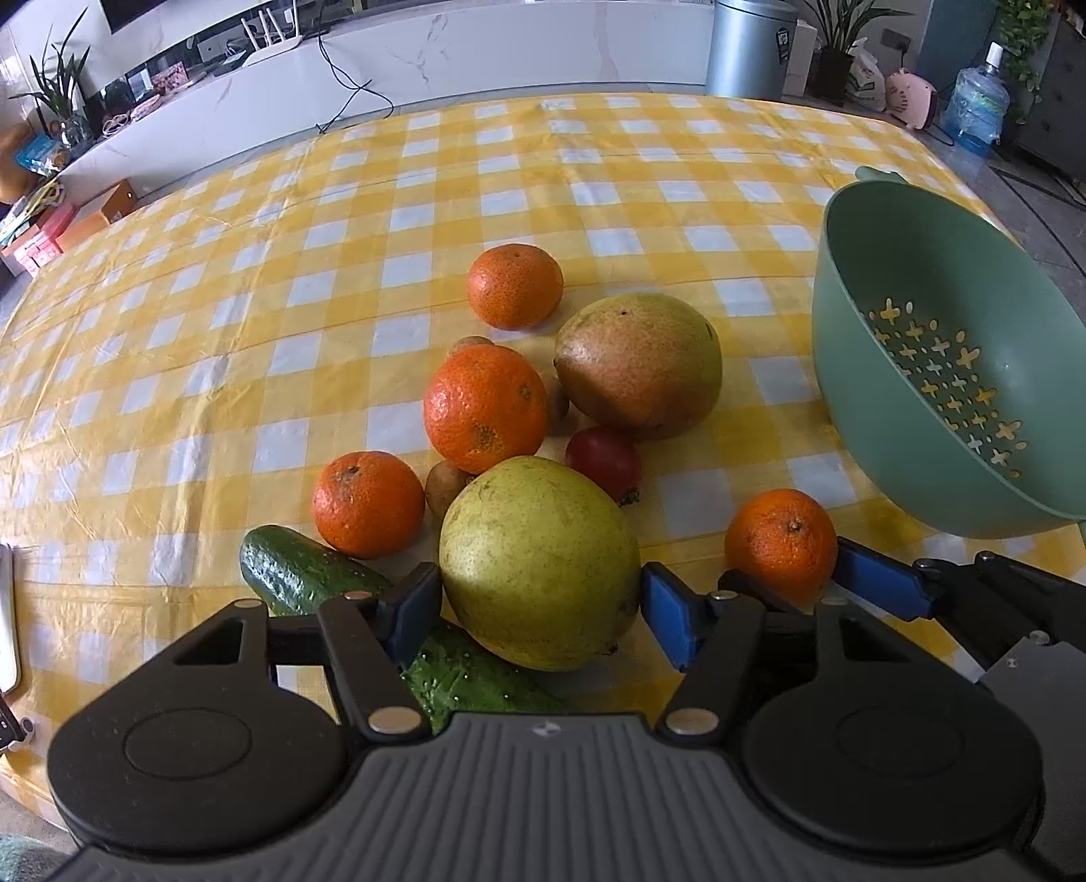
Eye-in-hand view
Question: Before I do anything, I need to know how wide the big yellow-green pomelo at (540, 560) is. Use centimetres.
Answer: 6.4 cm or so.

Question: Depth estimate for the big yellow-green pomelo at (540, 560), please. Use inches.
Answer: Estimated at 5.1 in.

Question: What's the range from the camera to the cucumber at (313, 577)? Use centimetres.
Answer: The camera is 16.3 cm from the cucumber at (313, 577).

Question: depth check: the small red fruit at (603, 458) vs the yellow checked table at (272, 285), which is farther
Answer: That would be the yellow checked table.

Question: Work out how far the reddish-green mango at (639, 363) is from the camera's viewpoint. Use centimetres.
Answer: Depth: 17.9 cm.

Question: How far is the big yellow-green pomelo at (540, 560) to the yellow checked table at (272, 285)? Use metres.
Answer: It's about 0.276 m.

